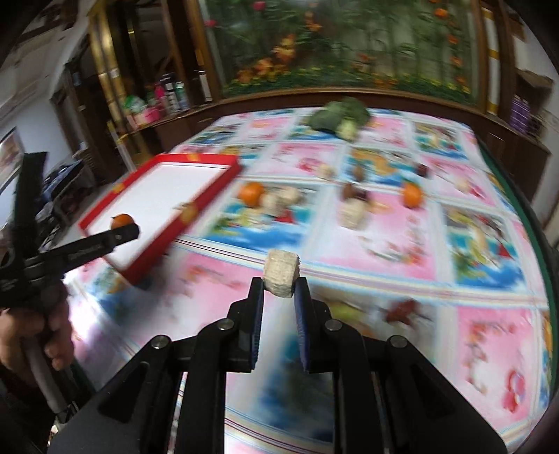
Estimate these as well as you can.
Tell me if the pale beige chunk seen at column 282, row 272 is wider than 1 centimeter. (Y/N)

Y.

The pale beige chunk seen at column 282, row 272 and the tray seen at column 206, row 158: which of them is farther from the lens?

The more distant is the tray.

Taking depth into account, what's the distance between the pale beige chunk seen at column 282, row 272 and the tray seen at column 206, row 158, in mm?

339 millimeters or so.

